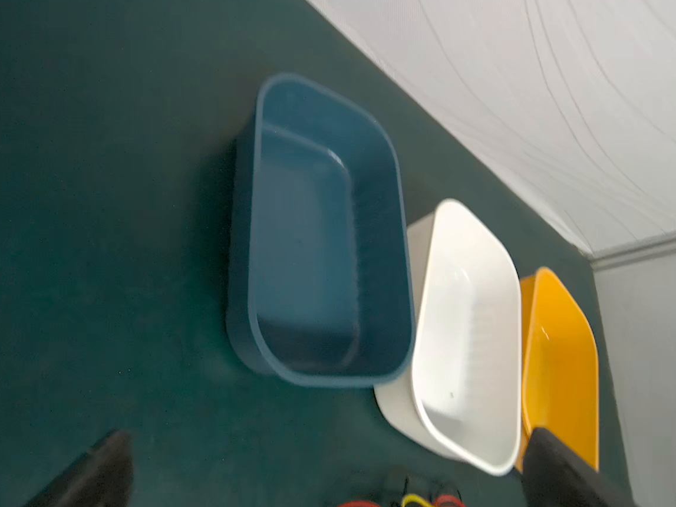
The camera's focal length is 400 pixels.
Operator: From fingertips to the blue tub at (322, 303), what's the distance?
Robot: 28.0 cm.
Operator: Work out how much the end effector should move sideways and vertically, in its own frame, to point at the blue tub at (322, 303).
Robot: Right: 0.2 cm; down: 13.8 cm.
